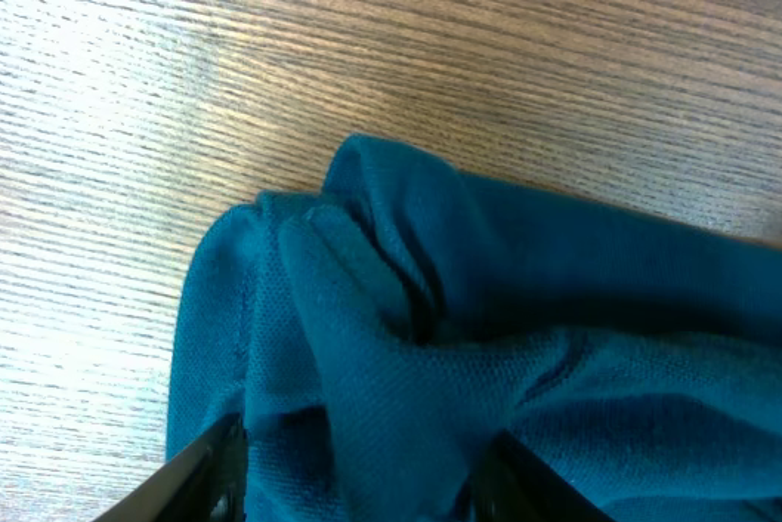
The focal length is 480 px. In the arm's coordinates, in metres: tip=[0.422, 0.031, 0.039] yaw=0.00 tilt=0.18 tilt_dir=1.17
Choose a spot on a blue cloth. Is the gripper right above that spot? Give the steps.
Blue cloth: at (427, 308)
Spot straight below the gripper: (346, 331)
Gap right in the picture ≈ 0.019 m
Gap up in the picture ≈ 0.015 m
Picture right, in the arm's axes = (cos(yaw), sin(yaw)) = (cos(0.00), sin(0.00)) = (1.000, 0.000)
Picture up, in the arm's axes = (-sin(yaw), cos(yaw)) = (0.000, 1.000)
Move = gap right · picture right + gap up · picture up = 0.019 · (1.000, 0.000) + 0.015 · (0.000, 1.000) = (0.019, 0.015) m
Goal = tip + move = (0.422, 0.031) + (0.019, 0.015) = (0.441, 0.046) m
Length of the move = √(0.019² + 0.015²) = 0.024 m
Lined up (within 0.02 m)? 0.024 ≥ 0.02, so no
